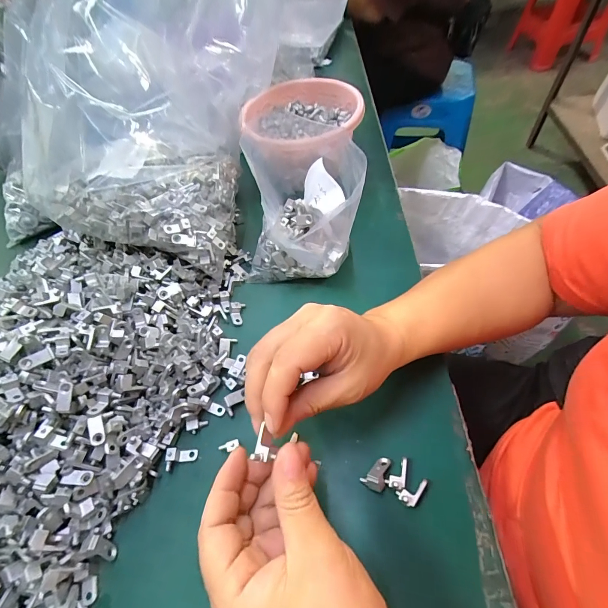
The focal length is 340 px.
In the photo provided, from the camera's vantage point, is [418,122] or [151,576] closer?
[151,576]

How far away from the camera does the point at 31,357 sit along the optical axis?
10.35 inches

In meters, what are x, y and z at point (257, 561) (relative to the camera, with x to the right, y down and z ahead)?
(-0.023, 0.126, 0.164)

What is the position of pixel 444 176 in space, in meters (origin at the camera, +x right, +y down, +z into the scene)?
(0.264, -0.239, 0.630)

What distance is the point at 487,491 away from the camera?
1.017ft

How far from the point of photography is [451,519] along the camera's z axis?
233 mm

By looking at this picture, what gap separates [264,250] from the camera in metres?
0.347

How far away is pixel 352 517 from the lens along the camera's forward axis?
9.55 inches

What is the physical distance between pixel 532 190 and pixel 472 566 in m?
0.700

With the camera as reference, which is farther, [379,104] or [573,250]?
[379,104]

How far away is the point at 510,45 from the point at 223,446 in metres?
1.784

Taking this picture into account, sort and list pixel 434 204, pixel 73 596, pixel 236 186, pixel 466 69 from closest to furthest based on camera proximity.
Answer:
pixel 73 596
pixel 236 186
pixel 434 204
pixel 466 69

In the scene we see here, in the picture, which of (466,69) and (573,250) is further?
(466,69)

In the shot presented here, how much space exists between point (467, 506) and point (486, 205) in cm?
41.2

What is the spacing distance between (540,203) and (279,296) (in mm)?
574

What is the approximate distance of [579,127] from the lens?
1047mm

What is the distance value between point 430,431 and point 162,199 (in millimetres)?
318

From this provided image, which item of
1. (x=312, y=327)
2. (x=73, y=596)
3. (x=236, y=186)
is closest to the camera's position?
(x=312, y=327)

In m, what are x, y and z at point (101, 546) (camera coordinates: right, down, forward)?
(-0.142, 0.170, 0.235)

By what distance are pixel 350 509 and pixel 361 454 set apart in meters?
0.038

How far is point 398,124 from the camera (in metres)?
0.918

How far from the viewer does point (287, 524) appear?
0.536 ft

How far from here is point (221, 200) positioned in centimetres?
35.3
